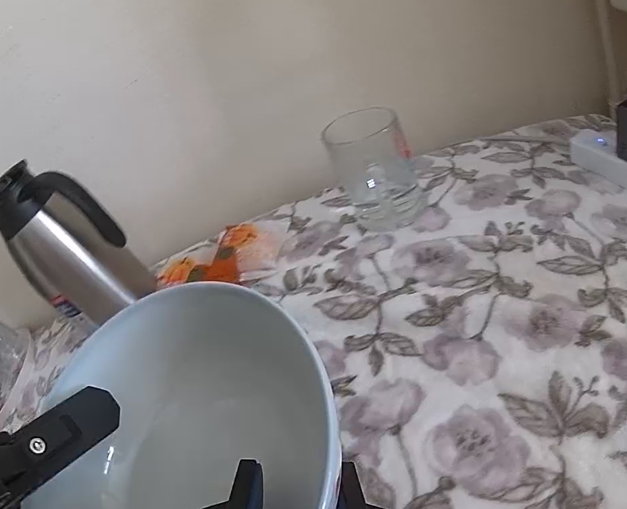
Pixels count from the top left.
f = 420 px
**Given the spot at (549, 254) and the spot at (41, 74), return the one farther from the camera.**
The spot at (41, 74)

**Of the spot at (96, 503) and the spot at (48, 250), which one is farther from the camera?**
The spot at (48, 250)

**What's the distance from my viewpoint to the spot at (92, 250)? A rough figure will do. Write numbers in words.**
Forty-six centimetres

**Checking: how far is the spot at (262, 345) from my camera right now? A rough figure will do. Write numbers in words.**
Thirteen centimetres

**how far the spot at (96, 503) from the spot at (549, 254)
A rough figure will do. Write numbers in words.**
Thirty-nine centimetres

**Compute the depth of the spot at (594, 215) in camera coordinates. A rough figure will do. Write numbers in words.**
Thirty-six centimetres

